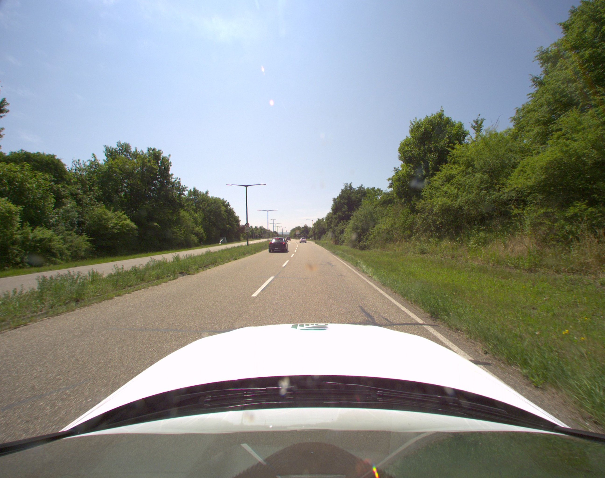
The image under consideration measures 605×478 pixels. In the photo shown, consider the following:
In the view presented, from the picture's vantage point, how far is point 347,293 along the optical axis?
627cm

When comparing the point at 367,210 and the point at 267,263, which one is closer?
the point at 267,263

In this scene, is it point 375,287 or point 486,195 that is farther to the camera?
point 486,195

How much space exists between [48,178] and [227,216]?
50.1 m

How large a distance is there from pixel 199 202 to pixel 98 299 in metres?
52.7

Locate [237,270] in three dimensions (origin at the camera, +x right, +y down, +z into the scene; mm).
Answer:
(-3314, 1546, 10863)

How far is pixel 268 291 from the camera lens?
6518 millimetres

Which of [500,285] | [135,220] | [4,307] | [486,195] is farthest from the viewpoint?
[135,220]

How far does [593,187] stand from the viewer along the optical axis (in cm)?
896

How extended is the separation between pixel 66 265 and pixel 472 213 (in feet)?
82.3

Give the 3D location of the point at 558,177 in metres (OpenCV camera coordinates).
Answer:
(10.54, -2.50, 9.48)

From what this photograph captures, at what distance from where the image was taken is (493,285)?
23.3 feet

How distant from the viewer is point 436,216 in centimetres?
1498

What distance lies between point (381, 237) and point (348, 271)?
15.2 metres

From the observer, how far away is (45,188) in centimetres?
1855

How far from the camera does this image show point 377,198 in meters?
42.5

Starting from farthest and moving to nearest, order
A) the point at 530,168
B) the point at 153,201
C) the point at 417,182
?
1. the point at 153,201
2. the point at 417,182
3. the point at 530,168

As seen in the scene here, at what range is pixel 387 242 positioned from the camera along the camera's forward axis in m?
23.5

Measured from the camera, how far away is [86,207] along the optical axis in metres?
23.7

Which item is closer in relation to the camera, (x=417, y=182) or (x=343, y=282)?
(x=343, y=282)

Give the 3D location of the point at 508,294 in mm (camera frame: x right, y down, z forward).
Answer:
(5170, 1445, 5807)

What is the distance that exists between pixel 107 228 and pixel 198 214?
29.1m

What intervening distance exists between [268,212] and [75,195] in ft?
139
